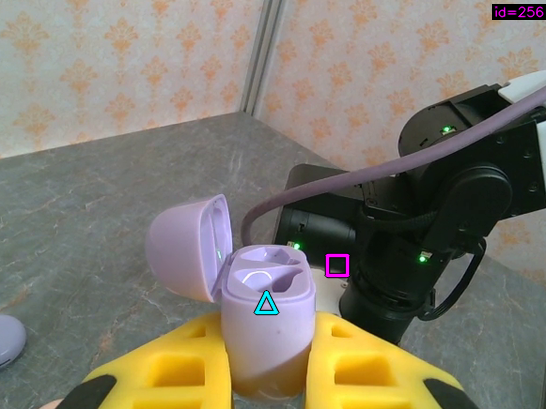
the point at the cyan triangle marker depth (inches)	2.8
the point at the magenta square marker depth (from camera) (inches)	10.0
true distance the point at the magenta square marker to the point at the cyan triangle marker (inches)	7.5
